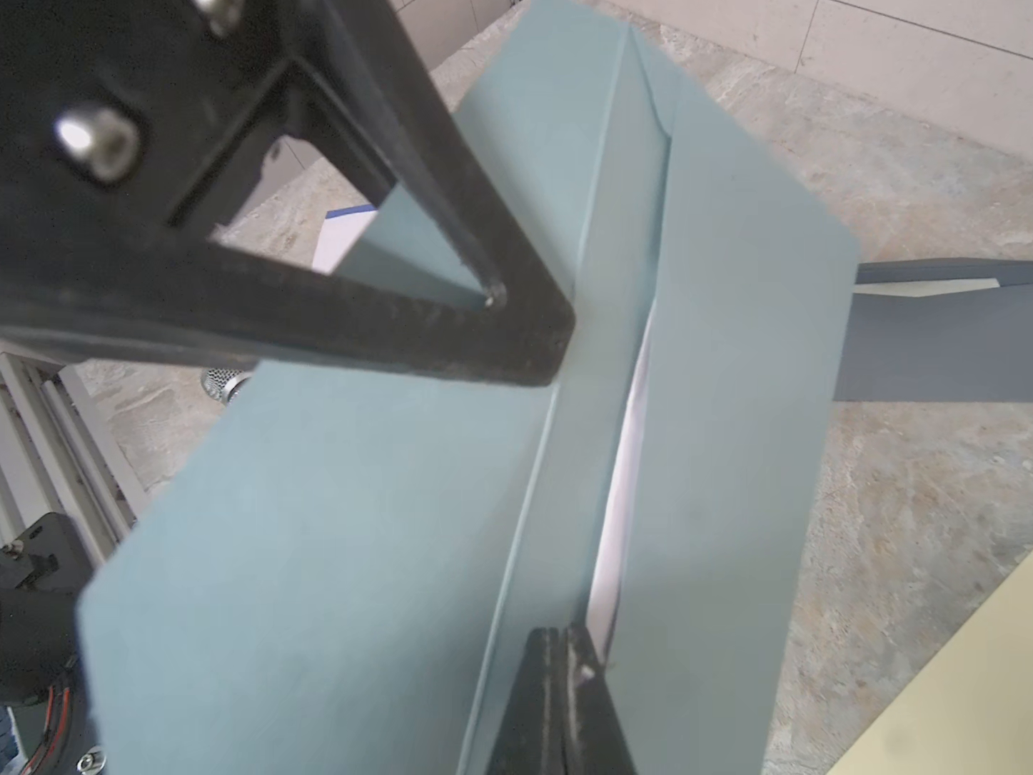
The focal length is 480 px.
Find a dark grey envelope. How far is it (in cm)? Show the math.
Position in the image: (965, 342)
Opposite edges: (978, 401), (979, 258)
Span in pixels = sqrt((979 - 978)^2 + (401 - 258)^2) = 143 px
Real span: about 11.2 cm
Distance from the camera = focal length * real span / span in pixels = 480 * 11.2 / 143 = 37.6 cm
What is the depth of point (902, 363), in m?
0.363
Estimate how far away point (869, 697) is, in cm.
28.0
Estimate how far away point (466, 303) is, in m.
0.086
